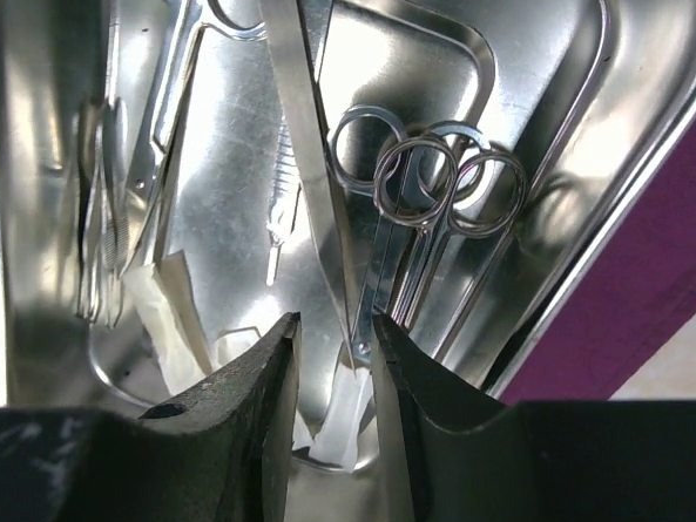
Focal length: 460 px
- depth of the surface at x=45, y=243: 15.9 centimetres.
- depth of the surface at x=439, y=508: 6.1 centimetres.
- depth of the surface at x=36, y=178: 14.2 centimetres.
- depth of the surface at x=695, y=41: 9.0 centimetres.
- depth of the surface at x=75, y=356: 20.6 centimetres.
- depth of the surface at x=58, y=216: 16.0 centimetres.
